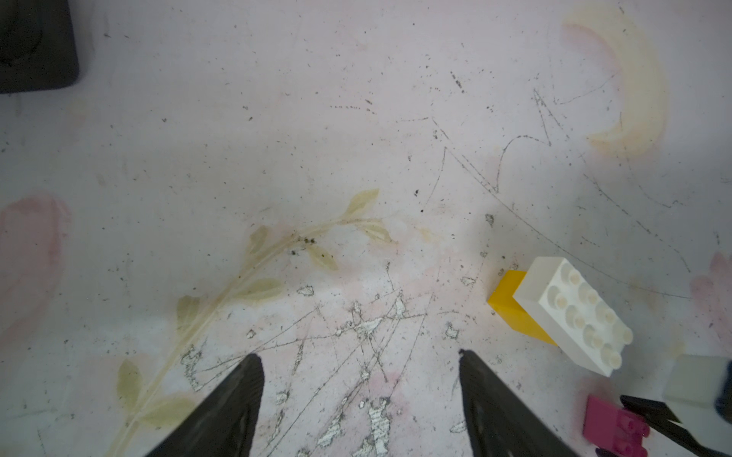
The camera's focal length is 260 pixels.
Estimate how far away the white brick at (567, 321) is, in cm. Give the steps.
Real size ~ 3.5 cm
Edge pixels: (551, 337), (597, 294)
Size in the image = sqrt((597 - 551)**2 + (337 - 294)**2) = 63 px
Distance = focal length * real size / size in the image = 260 * 3.5 / 63 = 14.4 cm
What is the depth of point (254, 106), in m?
0.17
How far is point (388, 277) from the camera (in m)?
0.18
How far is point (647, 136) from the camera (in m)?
0.26
